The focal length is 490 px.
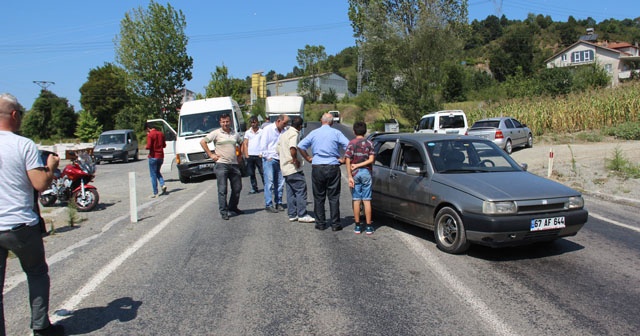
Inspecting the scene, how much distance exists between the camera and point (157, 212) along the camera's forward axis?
33.1ft

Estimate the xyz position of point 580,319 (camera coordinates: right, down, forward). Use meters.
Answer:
(2.23, 1.30, 4.18)

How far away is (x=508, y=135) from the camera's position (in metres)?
21.0

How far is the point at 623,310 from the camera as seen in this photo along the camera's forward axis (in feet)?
14.3

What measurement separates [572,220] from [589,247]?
3.43 ft

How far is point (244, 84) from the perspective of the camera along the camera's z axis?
5800 centimetres

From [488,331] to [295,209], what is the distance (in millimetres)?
5104

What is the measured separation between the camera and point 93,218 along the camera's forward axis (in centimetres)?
974

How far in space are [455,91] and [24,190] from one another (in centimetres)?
6637

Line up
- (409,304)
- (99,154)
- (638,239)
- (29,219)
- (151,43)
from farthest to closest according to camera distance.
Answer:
(151,43), (99,154), (638,239), (409,304), (29,219)

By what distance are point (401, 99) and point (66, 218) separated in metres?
26.3

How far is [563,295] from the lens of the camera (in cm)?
475

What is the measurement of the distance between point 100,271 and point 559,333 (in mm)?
4911

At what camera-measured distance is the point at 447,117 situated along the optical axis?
20906mm

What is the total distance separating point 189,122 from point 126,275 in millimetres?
11341

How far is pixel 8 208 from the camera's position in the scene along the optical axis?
139 inches

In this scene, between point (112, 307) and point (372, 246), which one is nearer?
point (112, 307)

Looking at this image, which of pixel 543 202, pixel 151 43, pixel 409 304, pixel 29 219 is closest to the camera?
pixel 29 219

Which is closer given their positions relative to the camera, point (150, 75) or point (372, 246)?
point (372, 246)

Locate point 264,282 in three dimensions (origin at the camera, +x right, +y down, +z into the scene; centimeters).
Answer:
(-60, 123, 525)

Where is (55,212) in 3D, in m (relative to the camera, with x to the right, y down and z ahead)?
(-5.66, 0.95, 10.45)

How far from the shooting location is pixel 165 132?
59.1ft

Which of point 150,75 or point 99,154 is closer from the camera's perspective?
point 99,154
